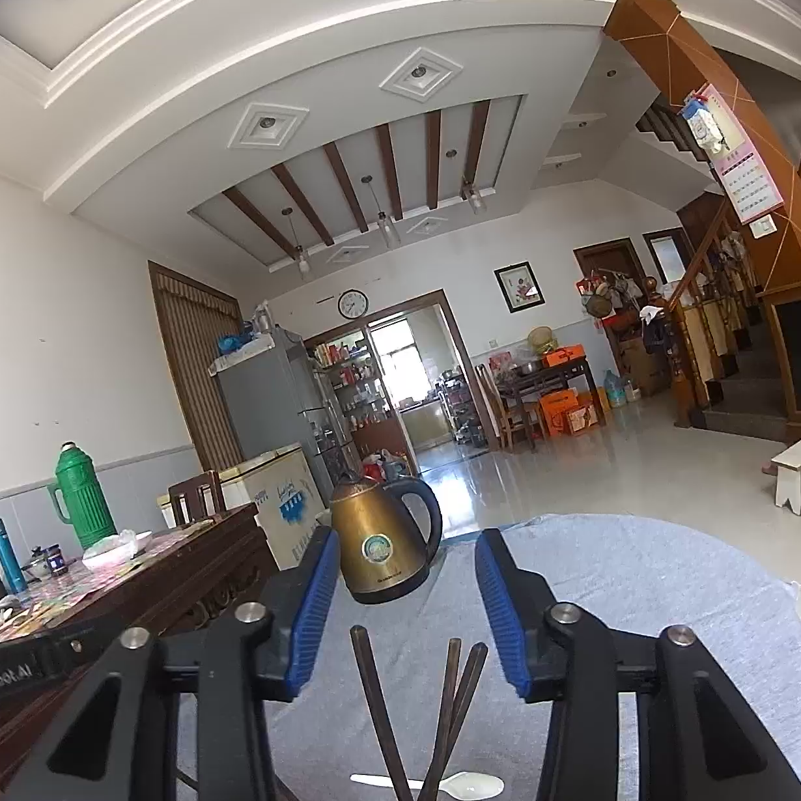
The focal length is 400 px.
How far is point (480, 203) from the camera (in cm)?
293.1
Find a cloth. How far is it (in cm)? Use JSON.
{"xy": [643, 576], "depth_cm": 42.6}
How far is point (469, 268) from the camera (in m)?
4.46
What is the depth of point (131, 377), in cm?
197.3
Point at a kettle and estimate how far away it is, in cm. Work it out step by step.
Pixel: (387, 555)
Endpoints: (386, 484), (386, 601)
Span in the image = 601 - 484 = 117 px
Actual span ~ 20.6 cm
Distance = focal length * actual span / span in the image = 400 * 20.6 / 117 = 70.4 cm
